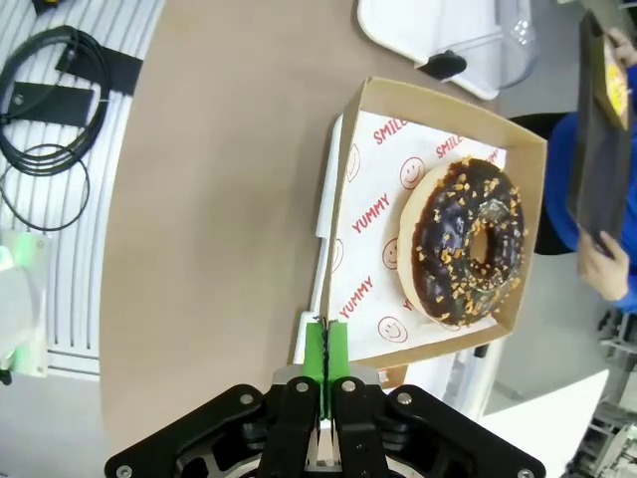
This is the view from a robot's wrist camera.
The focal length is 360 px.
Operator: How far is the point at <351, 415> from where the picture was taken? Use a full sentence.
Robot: In this image, the depth of the point at <351, 415> is roughly 88 millimetres.
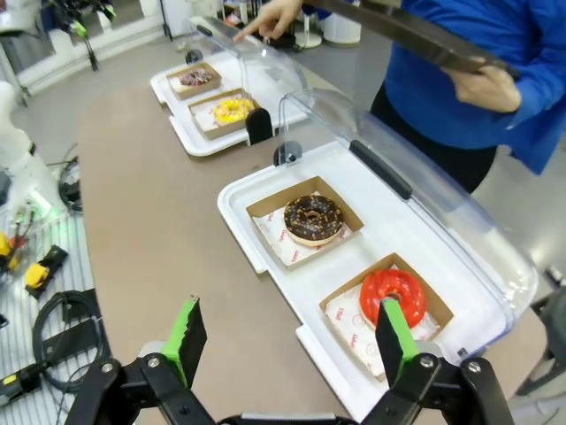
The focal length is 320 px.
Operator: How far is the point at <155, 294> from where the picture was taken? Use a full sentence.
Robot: In this image, the depth of the point at <155, 294> is roughly 458 millimetres.
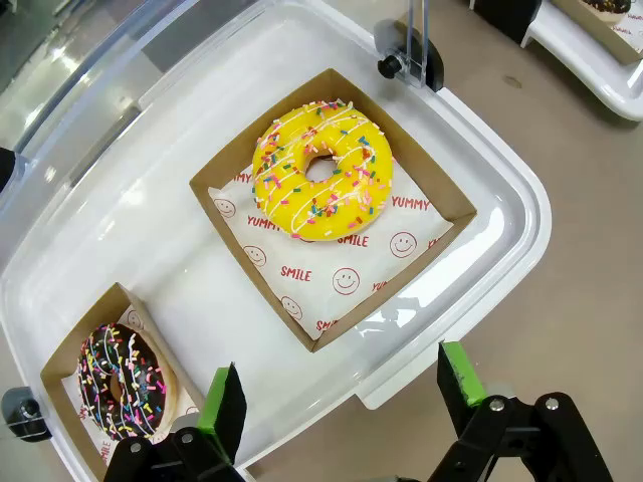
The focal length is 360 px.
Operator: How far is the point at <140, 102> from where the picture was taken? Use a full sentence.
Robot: In this image, the depth of the point at <140, 102> is roughly 275 millimetres.
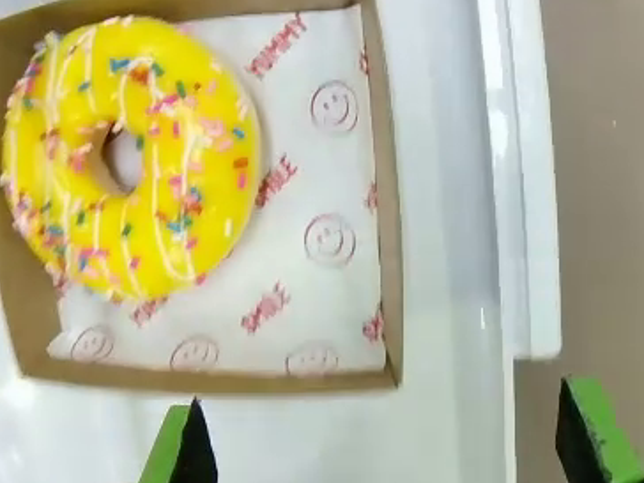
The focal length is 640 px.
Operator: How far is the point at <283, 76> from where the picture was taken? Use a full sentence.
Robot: In this image, the depth of the point at <283, 76> is roughly 212 millimetres.
